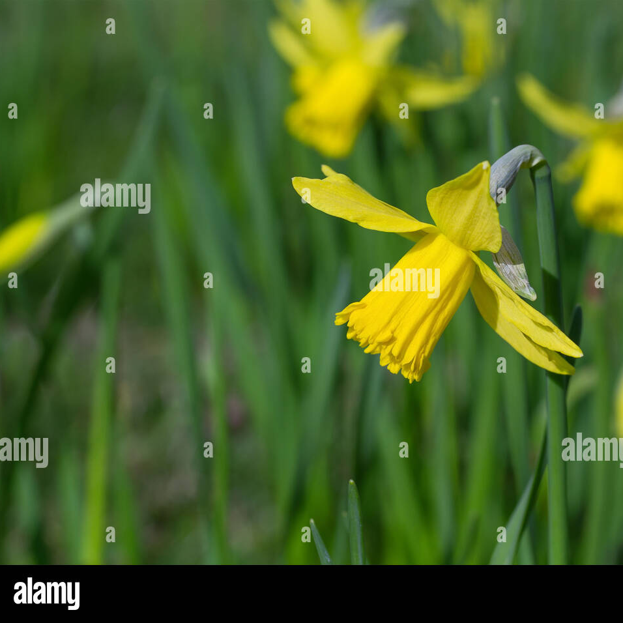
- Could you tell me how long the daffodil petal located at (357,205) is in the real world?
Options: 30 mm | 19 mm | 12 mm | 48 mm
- 30 mm
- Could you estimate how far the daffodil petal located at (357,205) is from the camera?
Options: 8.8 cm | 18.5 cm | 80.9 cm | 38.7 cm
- 18.5 cm
